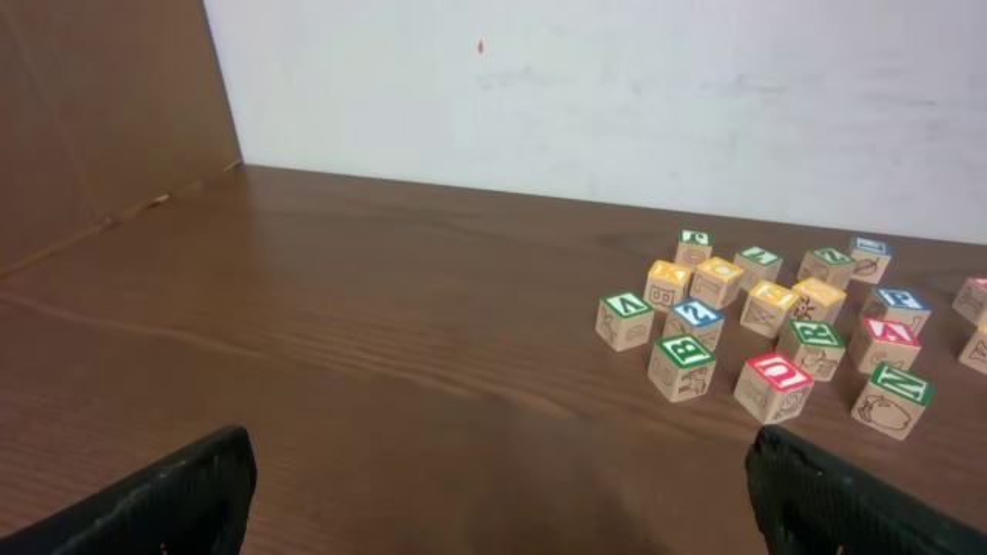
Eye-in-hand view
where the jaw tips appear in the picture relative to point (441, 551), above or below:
Above
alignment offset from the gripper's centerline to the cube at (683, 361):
Right by 11.9 cm; down by 11.6 cm
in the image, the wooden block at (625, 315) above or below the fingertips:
Above
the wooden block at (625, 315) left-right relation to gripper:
Right
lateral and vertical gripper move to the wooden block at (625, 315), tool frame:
Right by 9.2 cm; down by 11.0 cm
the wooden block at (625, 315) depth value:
36.0 cm
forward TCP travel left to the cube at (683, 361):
19.3 cm
